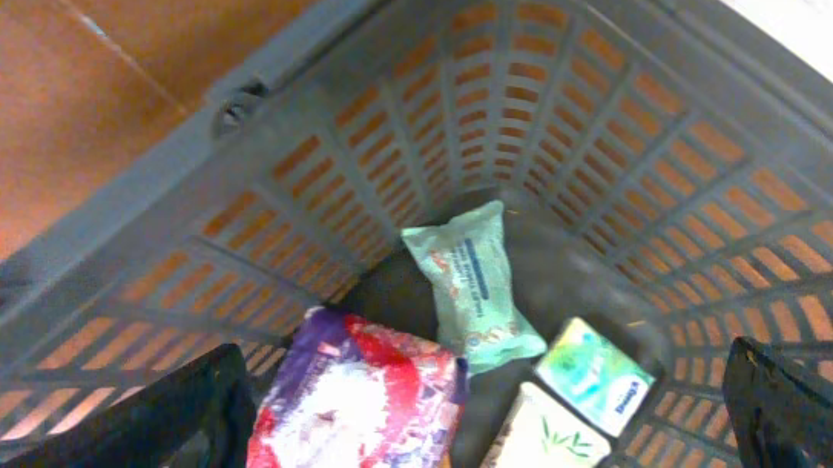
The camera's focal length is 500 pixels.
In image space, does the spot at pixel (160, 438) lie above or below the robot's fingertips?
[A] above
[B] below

B

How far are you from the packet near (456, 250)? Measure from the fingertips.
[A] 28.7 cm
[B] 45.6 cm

A

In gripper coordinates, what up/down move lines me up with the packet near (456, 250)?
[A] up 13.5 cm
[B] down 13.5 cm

B

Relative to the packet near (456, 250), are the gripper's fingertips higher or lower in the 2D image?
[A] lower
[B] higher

A

